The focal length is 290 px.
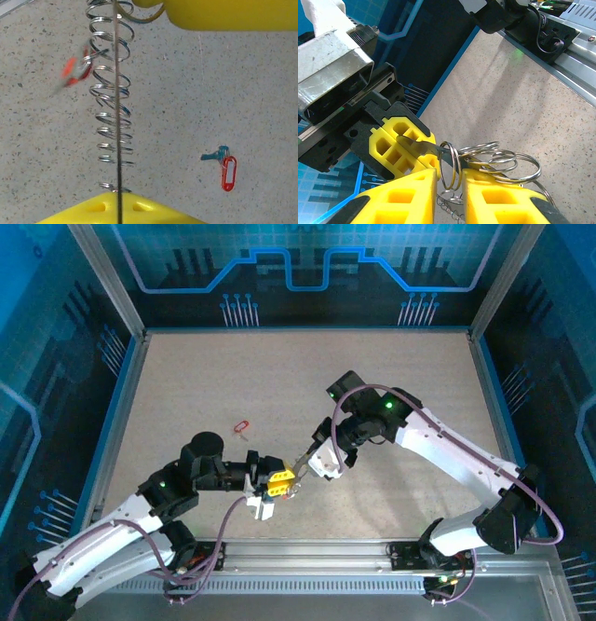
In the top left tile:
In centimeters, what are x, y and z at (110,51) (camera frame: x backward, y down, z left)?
(-33.3, -7.0, 4.5)

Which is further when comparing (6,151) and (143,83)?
(143,83)

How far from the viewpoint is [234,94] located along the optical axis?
448 millimetres

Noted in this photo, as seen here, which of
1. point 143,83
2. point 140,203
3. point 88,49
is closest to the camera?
point 140,203

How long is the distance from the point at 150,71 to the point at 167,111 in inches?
2.16

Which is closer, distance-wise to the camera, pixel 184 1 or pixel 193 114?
pixel 184 1

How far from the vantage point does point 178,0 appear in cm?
6.1

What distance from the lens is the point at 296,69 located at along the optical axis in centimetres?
54.2

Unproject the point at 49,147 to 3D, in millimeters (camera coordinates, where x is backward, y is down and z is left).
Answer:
(-289, 36, 101)

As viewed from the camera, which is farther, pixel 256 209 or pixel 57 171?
pixel 256 209

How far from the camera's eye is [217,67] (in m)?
0.432

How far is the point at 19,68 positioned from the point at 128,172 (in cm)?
16.5

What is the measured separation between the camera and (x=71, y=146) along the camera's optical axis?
30.2 centimetres

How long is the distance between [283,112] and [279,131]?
3.4 centimetres

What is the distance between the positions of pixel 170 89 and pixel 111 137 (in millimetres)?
105

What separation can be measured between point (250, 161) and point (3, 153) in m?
0.346

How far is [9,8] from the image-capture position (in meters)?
0.272

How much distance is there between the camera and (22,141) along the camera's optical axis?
274mm

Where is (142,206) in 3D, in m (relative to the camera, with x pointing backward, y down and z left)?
(-0.082, 0.026, 0.002)

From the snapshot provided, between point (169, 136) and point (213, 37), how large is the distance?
0.540 ft

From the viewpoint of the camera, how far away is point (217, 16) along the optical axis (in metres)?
0.064

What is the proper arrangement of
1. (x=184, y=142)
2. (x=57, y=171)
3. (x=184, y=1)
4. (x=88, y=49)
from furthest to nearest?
(x=184, y=142) > (x=88, y=49) > (x=57, y=171) > (x=184, y=1)

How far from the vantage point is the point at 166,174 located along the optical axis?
14.55 inches
